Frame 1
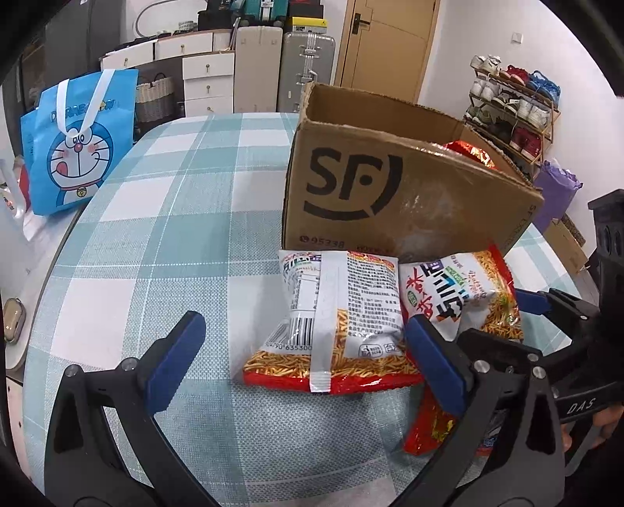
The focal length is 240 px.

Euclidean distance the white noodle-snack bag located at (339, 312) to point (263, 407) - 87 millimeters.
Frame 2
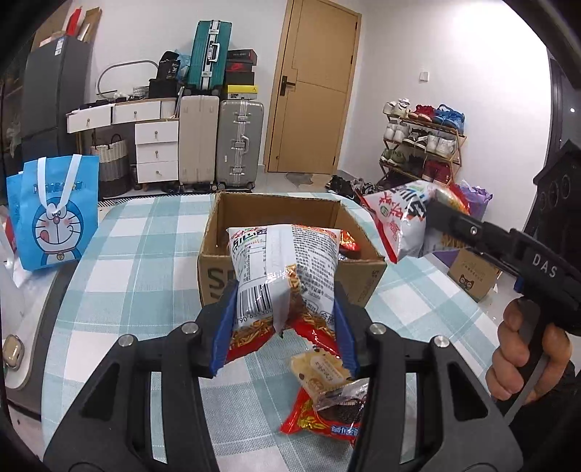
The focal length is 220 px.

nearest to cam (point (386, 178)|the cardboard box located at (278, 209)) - The cardboard box located at (278, 209).
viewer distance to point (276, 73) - 2655 millimeters.
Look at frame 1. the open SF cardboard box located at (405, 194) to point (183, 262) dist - 208 millimeters.
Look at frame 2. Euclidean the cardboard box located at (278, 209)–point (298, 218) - 45 millimeters.
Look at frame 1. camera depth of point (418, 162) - 147 millimeters.
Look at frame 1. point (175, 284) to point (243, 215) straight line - 113 millimeters.
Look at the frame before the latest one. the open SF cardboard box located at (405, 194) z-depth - 168 millimeters.
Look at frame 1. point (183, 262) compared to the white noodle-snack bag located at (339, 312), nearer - The white noodle-snack bag located at (339, 312).
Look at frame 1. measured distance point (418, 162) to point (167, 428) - 259 millimeters.
